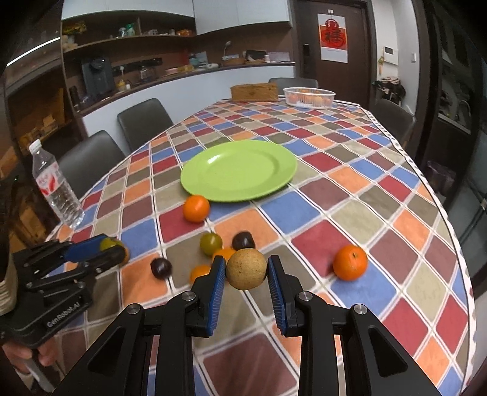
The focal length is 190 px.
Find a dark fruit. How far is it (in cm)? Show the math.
Pixel: (242, 241)
Opposite edges: (232, 241), (253, 239)
Span in pixels = √((253 - 232)² + (241 - 239)²) = 21 px
Real span ≈ 2.4 cm
Distance = focal length · real span / span in pixels = 190 · 2.4 / 21 = 21.7 cm
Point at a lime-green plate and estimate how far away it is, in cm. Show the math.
Pixel: (244, 169)
Opposite edges: (180, 178), (296, 163)
Span in pixels = √((296 - 180)² + (178 - 163)²) = 117 px
Real span ≈ 21.7 cm
Distance = focal length · real span / span in pixels = 190 · 21.7 / 117 = 35.2 cm
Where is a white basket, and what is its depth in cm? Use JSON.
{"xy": [308, 98], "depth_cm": 71.2}
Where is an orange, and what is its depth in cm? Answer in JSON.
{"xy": [350, 260], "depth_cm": 16.9}
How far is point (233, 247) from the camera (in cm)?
21.6
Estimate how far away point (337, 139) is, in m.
0.459
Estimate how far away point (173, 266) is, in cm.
22.1
